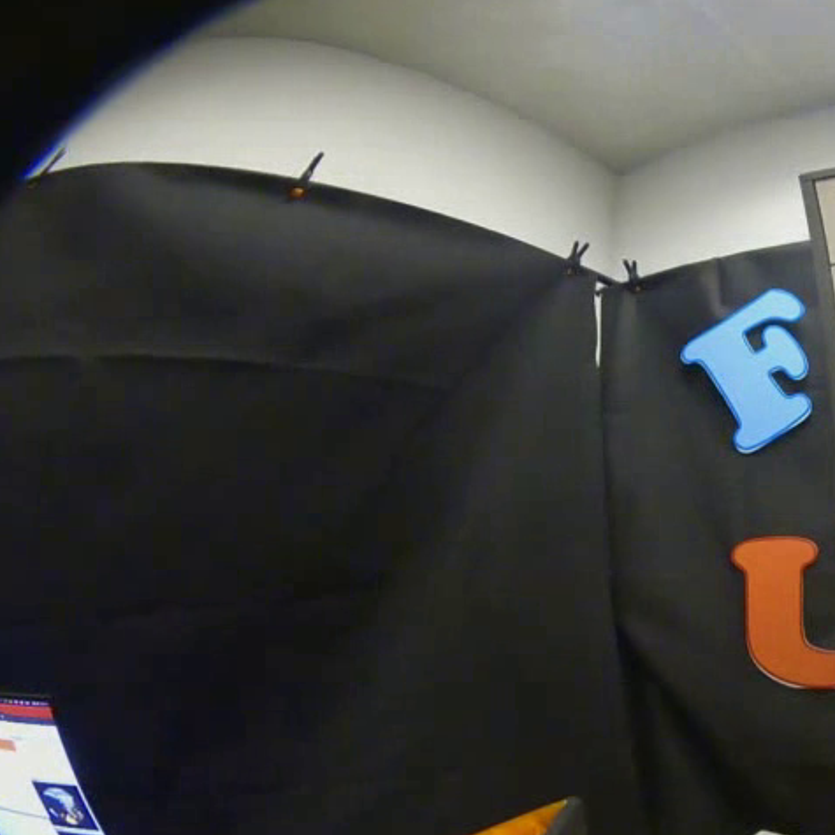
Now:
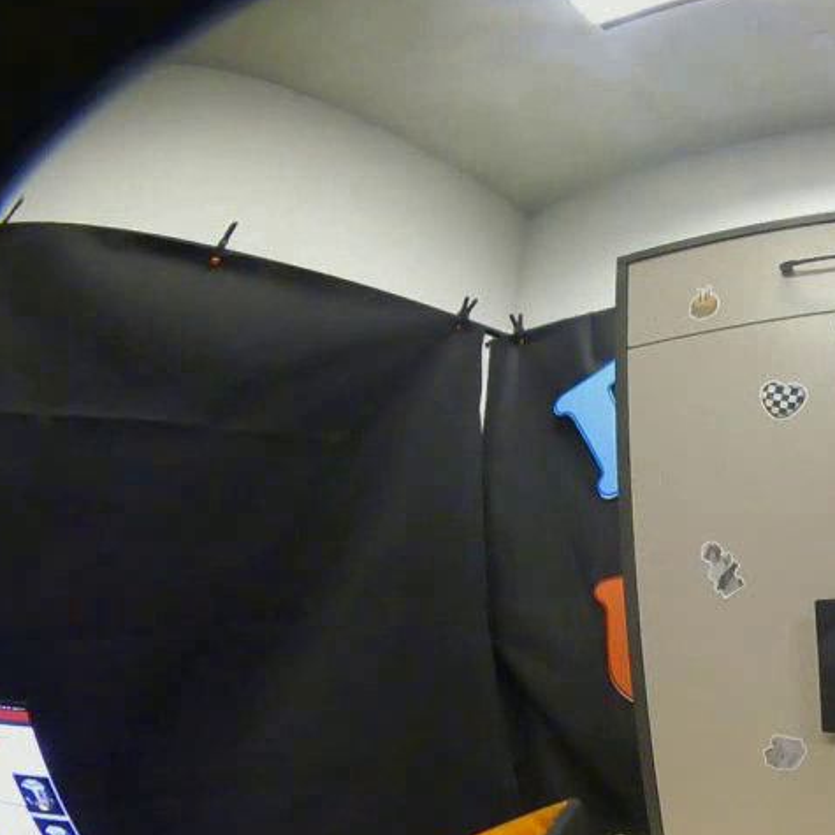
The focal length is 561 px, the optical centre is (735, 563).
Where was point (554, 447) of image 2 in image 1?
[682, 398]
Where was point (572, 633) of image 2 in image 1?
[706, 604]
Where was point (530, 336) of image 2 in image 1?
[646, 283]
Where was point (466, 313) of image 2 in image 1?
[577, 258]
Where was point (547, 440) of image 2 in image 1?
[674, 391]
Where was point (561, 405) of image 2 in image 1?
[689, 353]
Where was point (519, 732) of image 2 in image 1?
[638, 718]
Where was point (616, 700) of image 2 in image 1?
[760, 681]
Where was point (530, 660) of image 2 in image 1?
[654, 633]
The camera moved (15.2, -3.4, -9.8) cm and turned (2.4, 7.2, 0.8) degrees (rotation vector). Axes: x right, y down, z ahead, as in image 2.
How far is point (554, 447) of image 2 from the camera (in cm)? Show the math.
Match in image 1: (682, 398)
Lens distortion: too large to triangulate
Depth ≈ 113.1 cm
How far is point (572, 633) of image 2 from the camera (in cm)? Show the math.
Match in image 1: (706, 604)
Lens distortion: too large to triangulate
Depth ≈ 110.1 cm
